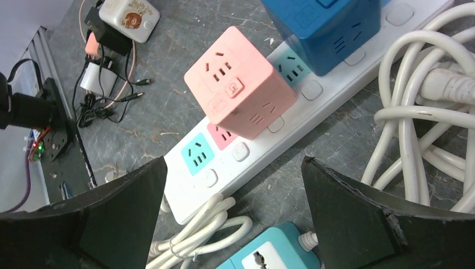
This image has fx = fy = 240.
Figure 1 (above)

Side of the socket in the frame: right.
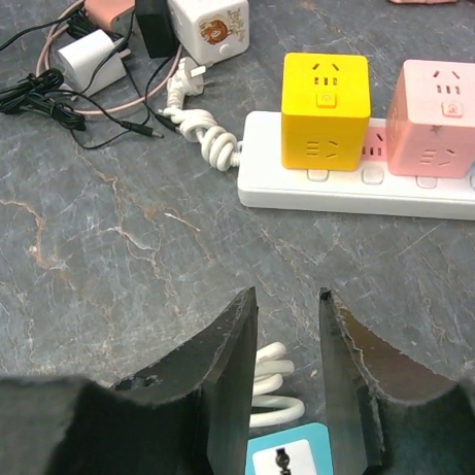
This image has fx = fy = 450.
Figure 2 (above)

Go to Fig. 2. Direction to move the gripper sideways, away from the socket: left.
